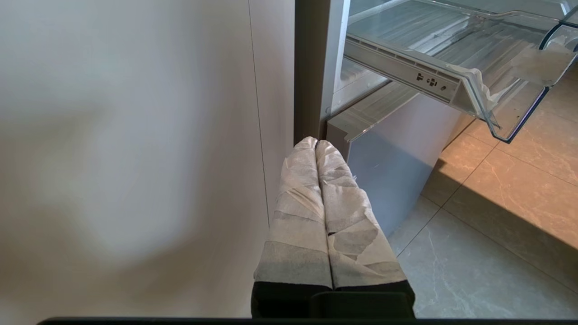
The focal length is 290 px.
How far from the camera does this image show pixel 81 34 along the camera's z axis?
20.1cm

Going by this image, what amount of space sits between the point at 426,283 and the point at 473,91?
0.919 m

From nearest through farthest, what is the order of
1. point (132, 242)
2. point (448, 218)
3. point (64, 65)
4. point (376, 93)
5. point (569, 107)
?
point (64, 65), point (132, 242), point (376, 93), point (448, 218), point (569, 107)

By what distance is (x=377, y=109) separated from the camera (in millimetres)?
480

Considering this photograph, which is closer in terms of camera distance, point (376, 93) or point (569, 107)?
point (376, 93)

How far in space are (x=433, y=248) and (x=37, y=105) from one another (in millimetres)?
1258

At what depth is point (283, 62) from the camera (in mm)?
364

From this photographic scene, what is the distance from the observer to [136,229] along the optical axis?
32.4 centimetres

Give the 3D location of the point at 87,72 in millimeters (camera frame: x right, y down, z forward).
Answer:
(-148, -69, 215)

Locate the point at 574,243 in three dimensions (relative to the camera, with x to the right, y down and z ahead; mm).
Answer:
(1148, 311, 1167)

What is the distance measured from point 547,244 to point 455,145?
0.592 m

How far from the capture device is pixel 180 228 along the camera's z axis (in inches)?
14.83

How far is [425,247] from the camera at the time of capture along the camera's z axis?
115.2 cm

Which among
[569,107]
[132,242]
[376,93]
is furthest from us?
[569,107]

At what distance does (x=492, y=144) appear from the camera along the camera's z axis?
1.552 m

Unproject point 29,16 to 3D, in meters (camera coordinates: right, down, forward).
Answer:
(-0.158, -0.092, 0.179)

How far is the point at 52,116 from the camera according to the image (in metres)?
0.213

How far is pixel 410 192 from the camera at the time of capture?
3.226 feet

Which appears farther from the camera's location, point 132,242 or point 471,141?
point 471,141

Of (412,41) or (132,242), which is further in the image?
(412,41)

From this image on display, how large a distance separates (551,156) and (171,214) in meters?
1.878

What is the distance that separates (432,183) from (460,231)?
25.2 cm

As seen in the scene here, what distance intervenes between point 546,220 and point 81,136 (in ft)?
5.381
